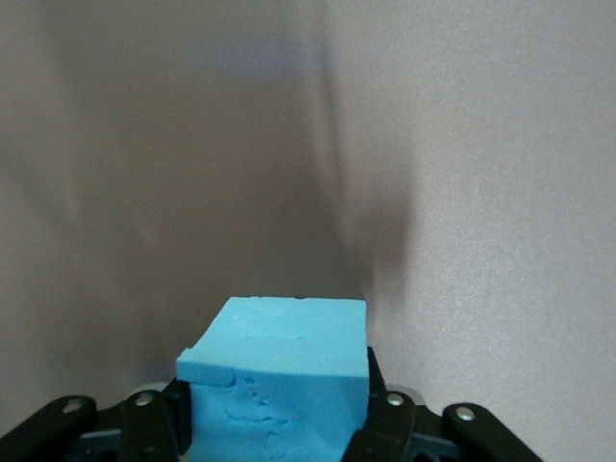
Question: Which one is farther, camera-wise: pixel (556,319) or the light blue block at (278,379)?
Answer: Pixel (556,319)

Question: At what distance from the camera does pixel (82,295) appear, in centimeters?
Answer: 18.4 cm

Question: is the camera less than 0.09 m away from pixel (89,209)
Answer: Nope

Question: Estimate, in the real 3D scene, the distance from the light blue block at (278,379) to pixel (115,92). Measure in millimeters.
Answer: 129 mm

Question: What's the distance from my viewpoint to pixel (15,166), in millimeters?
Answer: 167 mm

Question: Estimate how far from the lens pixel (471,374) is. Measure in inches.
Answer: 6.5 in

